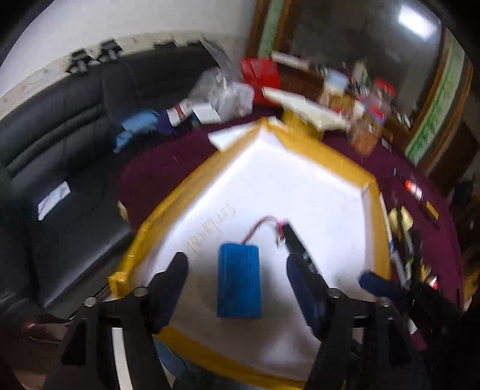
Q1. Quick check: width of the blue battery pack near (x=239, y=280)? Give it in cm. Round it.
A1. 3 cm

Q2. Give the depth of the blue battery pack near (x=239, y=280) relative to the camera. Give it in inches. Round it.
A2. 5 in

